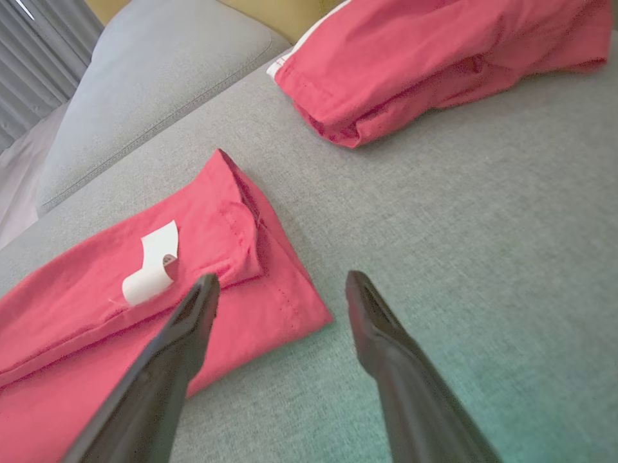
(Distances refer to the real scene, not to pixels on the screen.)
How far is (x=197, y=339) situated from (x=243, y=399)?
6.6 cm

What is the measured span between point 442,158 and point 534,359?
4.12 inches

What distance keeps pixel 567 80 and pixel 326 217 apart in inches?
5.93

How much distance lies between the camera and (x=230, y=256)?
0.145 meters

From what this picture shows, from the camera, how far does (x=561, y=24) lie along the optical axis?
17.1 centimetres

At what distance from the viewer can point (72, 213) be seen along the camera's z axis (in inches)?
11.60

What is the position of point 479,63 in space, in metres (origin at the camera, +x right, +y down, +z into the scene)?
(0.090, -0.089, 0.181)

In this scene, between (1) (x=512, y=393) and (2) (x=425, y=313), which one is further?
(2) (x=425, y=313)

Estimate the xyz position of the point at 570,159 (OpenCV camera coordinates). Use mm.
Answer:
(118, -33, 154)

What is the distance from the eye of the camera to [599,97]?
172 millimetres

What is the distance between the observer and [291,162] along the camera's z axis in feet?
0.701

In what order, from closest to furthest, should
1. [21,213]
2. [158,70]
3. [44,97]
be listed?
[158,70]
[21,213]
[44,97]

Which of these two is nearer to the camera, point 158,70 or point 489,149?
point 489,149

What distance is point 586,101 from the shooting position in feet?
0.566

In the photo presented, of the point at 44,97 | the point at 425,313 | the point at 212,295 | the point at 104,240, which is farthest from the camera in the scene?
the point at 44,97

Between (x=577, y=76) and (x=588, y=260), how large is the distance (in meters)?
0.120

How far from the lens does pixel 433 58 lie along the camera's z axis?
173 millimetres

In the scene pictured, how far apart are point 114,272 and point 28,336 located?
0.213 feet

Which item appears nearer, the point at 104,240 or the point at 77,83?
the point at 104,240

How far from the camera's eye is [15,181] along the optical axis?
196.2cm

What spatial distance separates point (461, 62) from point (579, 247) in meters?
0.112

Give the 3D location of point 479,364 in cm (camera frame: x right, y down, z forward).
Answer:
(6.1, 4.8, 11.5)

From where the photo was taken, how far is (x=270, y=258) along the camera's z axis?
14.9cm
